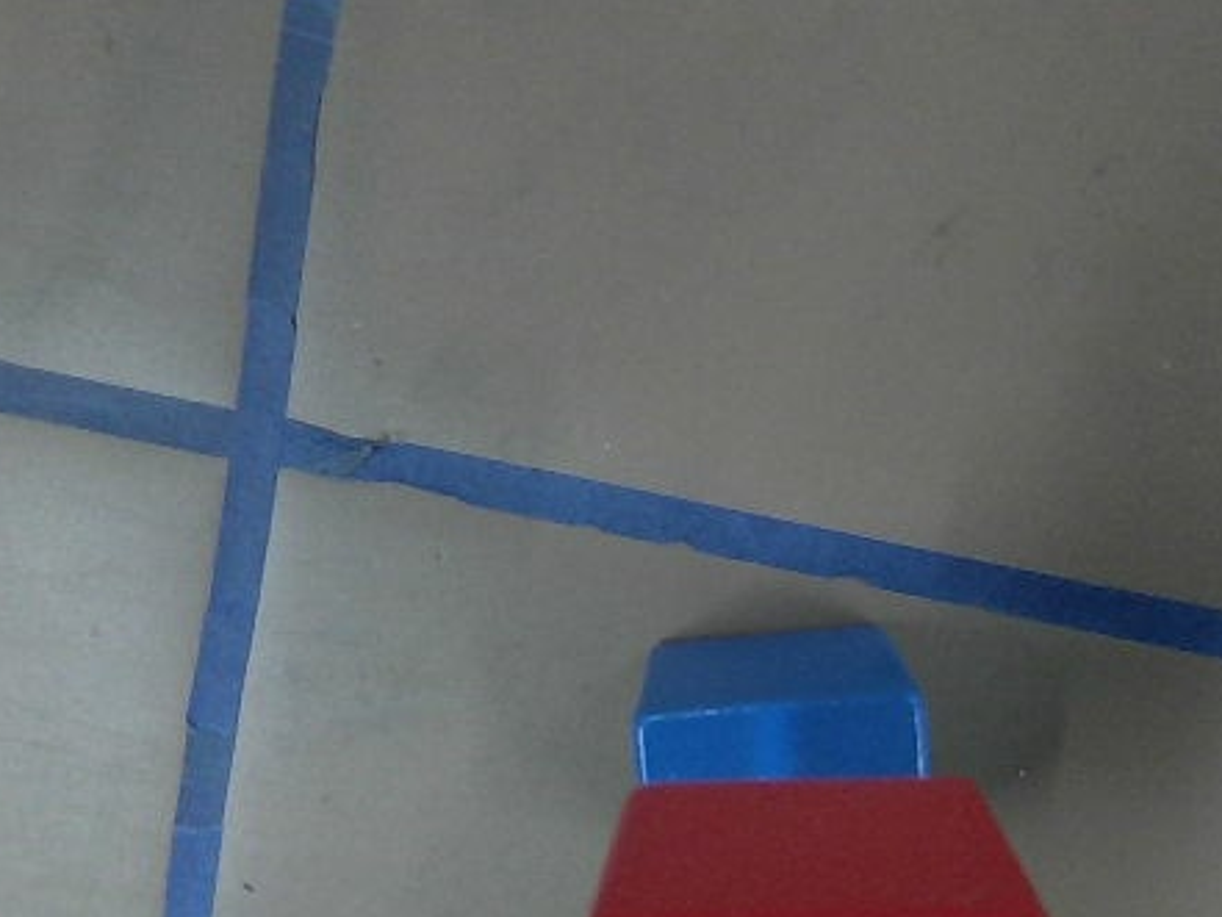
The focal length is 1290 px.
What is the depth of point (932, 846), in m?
0.154
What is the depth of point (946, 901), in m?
0.138
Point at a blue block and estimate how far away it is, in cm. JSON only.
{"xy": [780, 702], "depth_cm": 21.5}
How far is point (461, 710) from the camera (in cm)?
26.6
